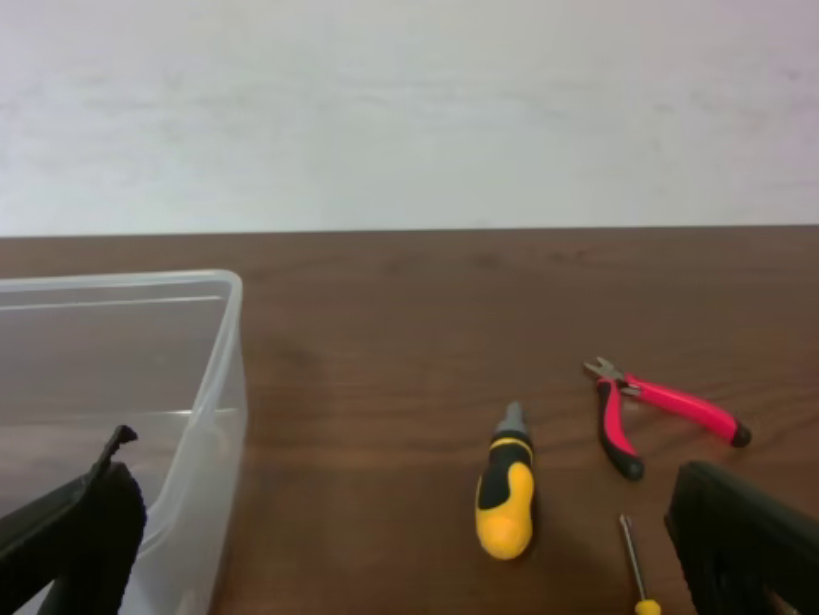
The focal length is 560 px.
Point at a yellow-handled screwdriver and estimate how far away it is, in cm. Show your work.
Location: (505, 484)
Edges: (480, 480), (533, 480)
Size in pixels = 533 - 480 = 53 px
Real size ≈ 2.6 cm
Distance from the camera = focal length * real size / size in pixels = 560 * 2.6 / 53 = 27.5 cm
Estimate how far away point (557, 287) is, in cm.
50.1
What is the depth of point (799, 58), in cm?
52.5
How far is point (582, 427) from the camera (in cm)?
34.8
